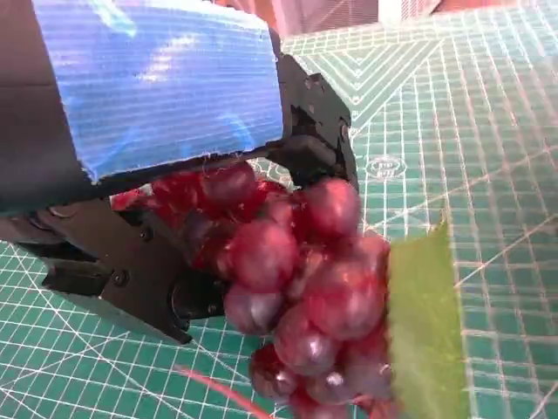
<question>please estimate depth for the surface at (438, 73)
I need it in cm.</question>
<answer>The depth is 23.3 centimetres.</answer>
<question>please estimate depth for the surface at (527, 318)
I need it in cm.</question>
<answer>The depth is 12.0 centimetres.</answer>
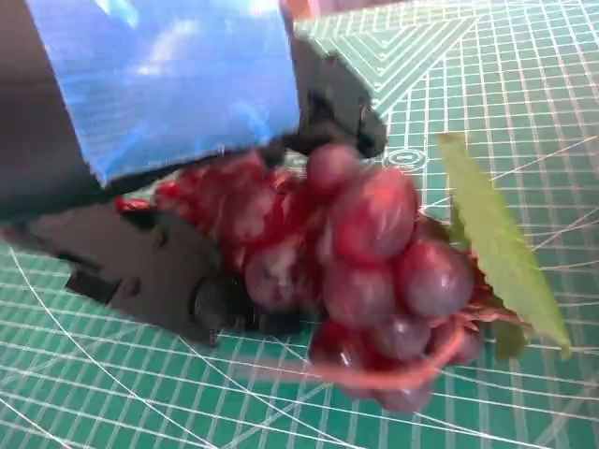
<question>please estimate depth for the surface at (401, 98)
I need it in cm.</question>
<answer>The depth is 21.2 centimetres.</answer>
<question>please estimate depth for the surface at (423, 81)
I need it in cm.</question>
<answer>The depth is 21.8 centimetres.</answer>
